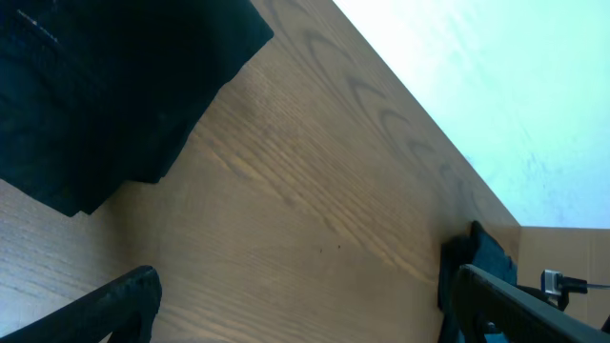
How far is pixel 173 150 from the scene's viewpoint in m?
0.311

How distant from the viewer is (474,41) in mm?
497

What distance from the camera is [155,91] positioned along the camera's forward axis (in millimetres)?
257

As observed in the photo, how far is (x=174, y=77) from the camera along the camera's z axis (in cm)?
26.6

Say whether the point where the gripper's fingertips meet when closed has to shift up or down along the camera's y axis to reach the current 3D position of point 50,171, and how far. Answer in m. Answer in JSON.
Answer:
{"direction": "up", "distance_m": 0.034}

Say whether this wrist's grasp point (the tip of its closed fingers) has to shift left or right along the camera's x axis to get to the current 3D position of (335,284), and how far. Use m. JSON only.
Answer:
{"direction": "right", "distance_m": 0.043}

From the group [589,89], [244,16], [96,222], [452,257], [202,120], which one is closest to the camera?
[96,222]

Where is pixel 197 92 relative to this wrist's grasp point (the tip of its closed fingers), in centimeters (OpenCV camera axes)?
(-9.8, -10.5, 18.3)

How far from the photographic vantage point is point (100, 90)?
0.236m

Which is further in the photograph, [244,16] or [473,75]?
[473,75]

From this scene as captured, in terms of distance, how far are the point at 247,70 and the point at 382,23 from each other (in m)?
0.266

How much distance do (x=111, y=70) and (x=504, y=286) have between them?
0.281 m

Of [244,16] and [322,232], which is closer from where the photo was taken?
[244,16]

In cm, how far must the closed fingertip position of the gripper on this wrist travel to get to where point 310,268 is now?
36.4

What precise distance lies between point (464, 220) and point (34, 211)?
0.812 metres

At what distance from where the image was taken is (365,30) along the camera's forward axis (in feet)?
1.792

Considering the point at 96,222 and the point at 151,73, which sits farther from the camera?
the point at 96,222

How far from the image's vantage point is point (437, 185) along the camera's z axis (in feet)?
2.288

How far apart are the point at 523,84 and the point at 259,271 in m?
0.543

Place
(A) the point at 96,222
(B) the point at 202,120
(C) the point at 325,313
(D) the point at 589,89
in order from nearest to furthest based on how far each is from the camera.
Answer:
(A) the point at 96,222, (B) the point at 202,120, (C) the point at 325,313, (D) the point at 589,89

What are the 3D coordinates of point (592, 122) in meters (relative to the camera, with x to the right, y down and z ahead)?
(0.527, -0.092, 0.567)

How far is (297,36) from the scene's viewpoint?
0.464m

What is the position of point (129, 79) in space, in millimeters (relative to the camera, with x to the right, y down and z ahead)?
(-142, -74, 246)

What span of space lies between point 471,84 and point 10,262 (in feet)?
2.228

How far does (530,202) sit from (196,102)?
0.966 m

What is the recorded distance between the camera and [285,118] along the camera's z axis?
43.8 centimetres

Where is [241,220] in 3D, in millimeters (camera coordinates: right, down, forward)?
(-81, 59, 382)
